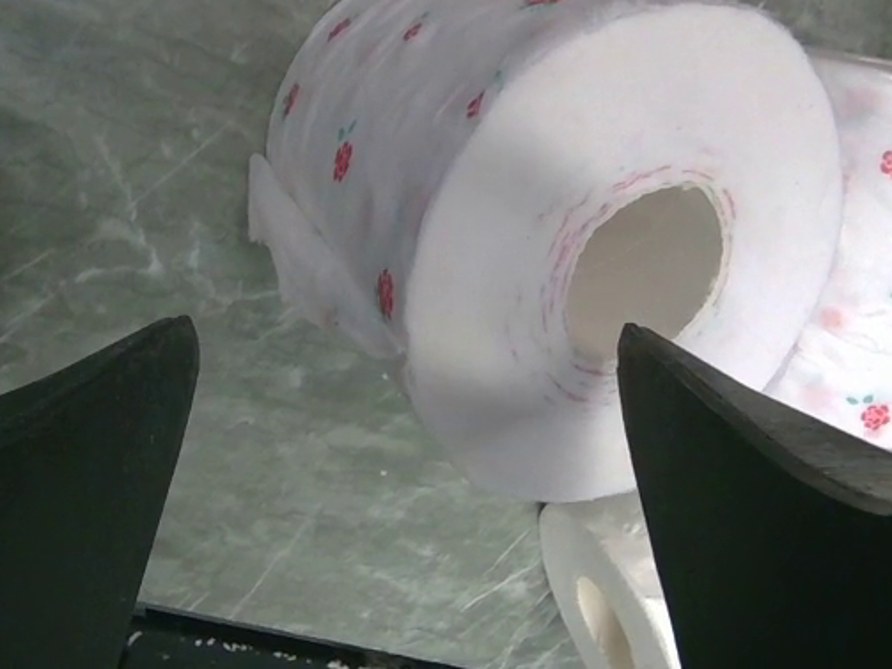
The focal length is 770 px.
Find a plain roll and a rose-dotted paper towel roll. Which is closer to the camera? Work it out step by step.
Plain roll: pixel (596, 545), depth ≈ 29.3 cm
Rose-dotted paper towel roll: pixel (545, 173), depth ≈ 13.8 cm
Comparison: 13.8 < 29.3
Answer: rose-dotted paper towel roll
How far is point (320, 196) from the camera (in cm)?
18.3
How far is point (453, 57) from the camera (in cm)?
15.3
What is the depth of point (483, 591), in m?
0.35
